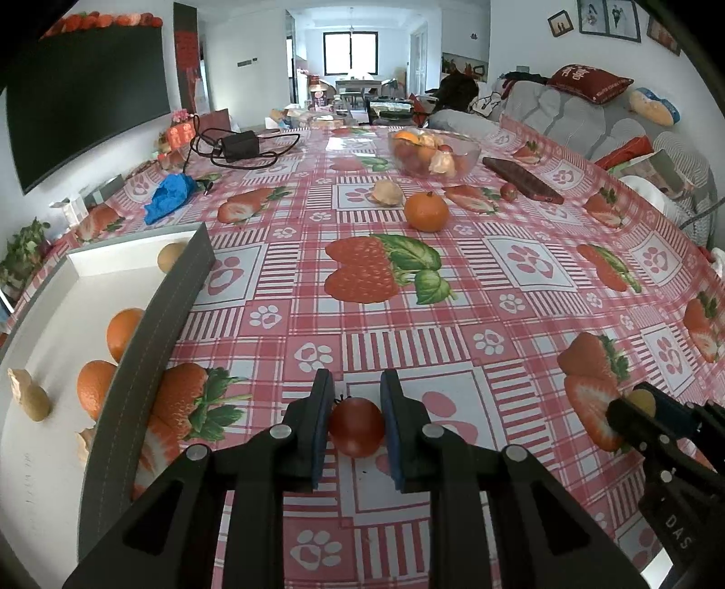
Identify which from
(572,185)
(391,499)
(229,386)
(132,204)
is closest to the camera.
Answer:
(391,499)

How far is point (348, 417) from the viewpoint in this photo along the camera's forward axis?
0.316 feet

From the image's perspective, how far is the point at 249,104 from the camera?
3364mm

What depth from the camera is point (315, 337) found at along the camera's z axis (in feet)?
0.488

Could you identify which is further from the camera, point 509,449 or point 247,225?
point 247,225

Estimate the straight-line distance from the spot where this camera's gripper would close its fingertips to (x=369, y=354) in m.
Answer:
0.018

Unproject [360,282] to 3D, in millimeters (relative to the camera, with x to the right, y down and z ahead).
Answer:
(4, -17, 180)

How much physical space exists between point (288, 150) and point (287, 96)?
450.3 cm

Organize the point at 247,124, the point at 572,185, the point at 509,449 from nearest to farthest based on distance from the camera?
the point at 509,449 < the point at 572,185 < the point at 247,124

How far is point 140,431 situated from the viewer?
0.098 meters

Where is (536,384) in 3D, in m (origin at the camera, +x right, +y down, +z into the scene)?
(0.097, 0.040, 0.122)

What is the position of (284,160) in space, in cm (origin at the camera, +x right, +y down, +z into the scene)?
(-11.2, -23.6, 38.6)

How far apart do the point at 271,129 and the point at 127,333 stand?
94.5 cm

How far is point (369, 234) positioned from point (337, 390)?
5.42 inches

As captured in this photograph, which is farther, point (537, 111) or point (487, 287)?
point (537, 111)

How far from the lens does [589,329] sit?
0.148 metres

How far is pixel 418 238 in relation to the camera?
0.218 meters

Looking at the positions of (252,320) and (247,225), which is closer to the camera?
(252,320)

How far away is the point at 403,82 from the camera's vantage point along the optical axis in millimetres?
4448

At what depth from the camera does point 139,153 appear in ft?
5.310

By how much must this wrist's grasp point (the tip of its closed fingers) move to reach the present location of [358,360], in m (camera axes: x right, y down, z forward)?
(0.002, -0.009, 0.008)

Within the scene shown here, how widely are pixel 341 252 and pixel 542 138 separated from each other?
21.34 inches

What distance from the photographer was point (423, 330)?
15.1 centimetres

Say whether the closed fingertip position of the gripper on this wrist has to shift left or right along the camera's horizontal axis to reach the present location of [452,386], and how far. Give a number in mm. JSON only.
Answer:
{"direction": "right", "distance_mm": 48}

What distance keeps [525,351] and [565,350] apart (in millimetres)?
33

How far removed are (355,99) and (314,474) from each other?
20.078 ft

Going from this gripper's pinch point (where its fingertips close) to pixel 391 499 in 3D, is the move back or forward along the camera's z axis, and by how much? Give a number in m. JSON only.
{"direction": "back", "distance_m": 0.040}
